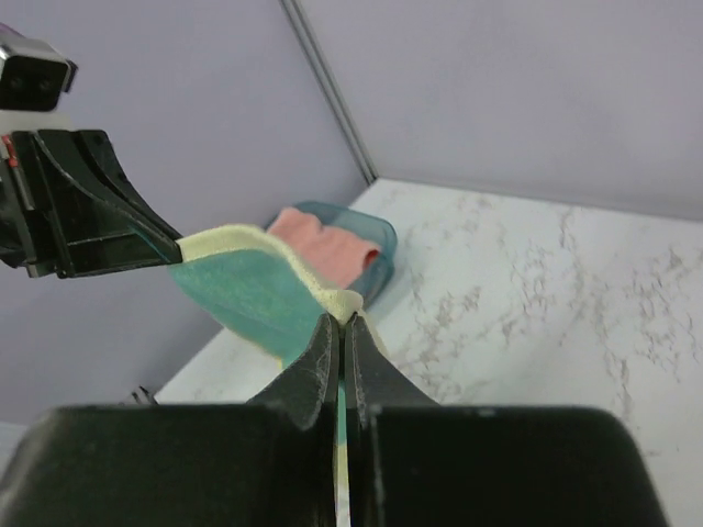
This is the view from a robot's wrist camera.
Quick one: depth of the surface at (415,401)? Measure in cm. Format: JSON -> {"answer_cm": 7.7}
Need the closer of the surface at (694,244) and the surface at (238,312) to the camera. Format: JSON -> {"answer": "surface at (238,312)"}
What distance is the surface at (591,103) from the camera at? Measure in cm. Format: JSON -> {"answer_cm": 60.5}
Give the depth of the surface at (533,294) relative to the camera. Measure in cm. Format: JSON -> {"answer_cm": 63.0}
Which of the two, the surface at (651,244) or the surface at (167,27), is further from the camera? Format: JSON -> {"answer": "surface at (167,27)"}
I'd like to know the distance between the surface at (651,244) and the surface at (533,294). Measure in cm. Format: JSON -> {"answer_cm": 17.8}
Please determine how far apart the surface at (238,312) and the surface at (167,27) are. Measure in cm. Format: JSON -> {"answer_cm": 69.7}
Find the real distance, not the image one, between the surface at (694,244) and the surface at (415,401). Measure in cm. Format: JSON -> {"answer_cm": 68.0}
